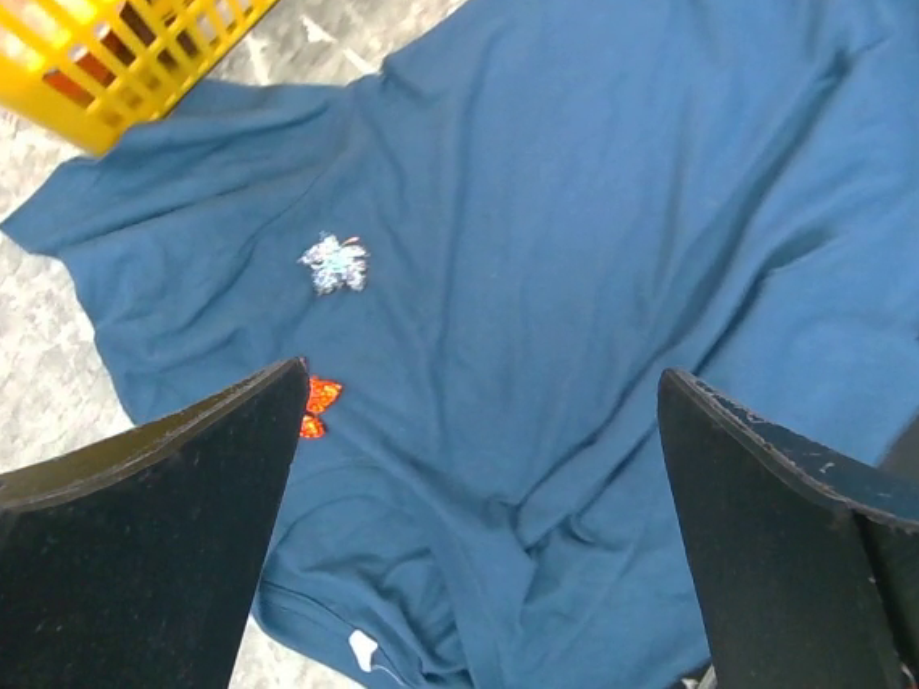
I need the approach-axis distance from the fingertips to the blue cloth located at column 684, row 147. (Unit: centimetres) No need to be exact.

27

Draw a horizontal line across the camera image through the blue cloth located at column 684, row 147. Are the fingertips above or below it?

below

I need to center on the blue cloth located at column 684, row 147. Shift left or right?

right

